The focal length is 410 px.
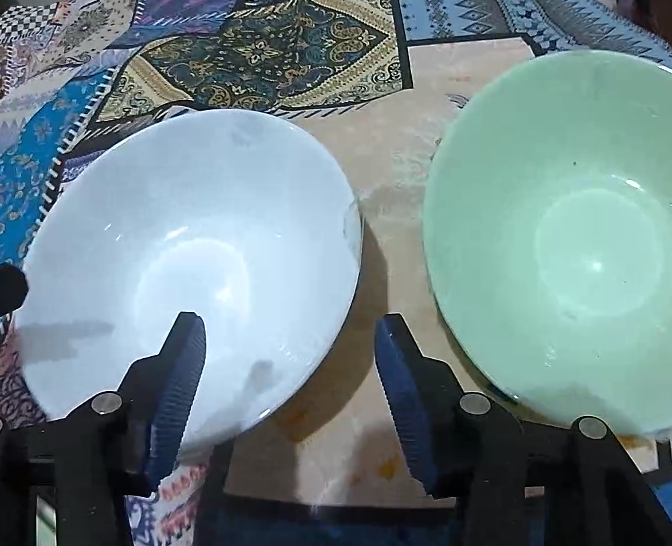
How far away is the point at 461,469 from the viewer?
0.222ft

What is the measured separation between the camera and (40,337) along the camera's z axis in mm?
135

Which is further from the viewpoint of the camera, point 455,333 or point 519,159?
point 519,159

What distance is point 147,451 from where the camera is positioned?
0.218 ft

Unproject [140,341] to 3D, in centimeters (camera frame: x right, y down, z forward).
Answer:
(-8.8, 3.3, 17.3)

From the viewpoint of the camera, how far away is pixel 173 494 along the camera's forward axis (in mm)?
134

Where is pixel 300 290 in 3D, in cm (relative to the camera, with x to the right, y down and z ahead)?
(-1.3, 0.7, 15.7)

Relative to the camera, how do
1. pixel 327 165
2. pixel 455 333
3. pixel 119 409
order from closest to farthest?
pixel 119 409, pixel 455 333, pixel 327 165

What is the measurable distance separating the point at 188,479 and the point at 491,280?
0.137 meters

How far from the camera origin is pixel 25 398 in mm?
157

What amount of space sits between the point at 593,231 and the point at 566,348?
54mm

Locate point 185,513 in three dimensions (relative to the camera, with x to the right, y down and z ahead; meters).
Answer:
(-0.053, 0.092, 0.130)

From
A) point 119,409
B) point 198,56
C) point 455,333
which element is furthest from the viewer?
point 198,56

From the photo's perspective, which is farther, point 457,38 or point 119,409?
point 457,38

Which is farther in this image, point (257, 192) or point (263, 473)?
point (257, 192)

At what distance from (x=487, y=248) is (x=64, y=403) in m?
0.167

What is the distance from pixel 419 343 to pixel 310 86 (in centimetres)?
19.9

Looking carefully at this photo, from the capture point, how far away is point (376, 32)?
281 millimetres

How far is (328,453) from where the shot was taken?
0.139 meters

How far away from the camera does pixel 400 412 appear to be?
0.314 ft

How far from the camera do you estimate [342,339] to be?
0.160 metres

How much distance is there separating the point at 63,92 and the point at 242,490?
0.373 metres

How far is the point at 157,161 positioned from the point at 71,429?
0.142 metres
